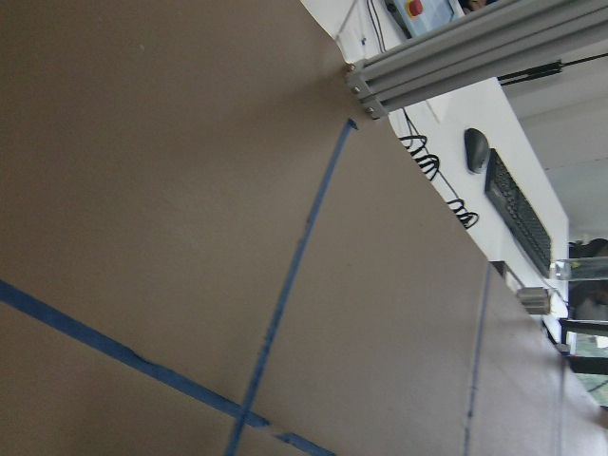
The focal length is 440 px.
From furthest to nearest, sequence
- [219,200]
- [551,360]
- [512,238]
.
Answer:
[512,238], [551,360], [219,200]

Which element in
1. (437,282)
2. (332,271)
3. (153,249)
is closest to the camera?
(153,249)

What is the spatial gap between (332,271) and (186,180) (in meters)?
0.22

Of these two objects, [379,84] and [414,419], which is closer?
[379,84]

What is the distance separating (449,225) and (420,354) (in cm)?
25.5

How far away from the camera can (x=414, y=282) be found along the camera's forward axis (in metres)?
0.68

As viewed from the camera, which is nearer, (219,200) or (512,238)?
(219,200)

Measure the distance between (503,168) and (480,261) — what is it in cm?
32.0

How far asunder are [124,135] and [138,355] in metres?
0.16

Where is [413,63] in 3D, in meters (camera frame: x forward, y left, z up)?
(0.481, -0.119, 0.182)

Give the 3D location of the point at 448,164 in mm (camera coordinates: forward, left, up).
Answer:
(869, -284, 129)

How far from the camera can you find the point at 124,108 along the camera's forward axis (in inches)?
13.06

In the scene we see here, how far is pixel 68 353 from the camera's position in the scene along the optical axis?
289 millimetres

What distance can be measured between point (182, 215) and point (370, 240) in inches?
11.55

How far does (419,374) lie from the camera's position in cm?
66.8

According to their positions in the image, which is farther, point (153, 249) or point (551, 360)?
point (551, 360)

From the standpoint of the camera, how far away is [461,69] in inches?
18.59

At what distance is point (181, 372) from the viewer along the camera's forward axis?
1.159 feet

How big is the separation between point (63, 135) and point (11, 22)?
0.07m

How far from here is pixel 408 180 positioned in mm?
679

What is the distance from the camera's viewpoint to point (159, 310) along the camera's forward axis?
1.120 feet

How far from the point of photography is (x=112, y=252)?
317 millimetres

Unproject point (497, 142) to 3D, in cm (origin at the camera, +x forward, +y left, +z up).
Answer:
(110.1, -48.0, 22.1)
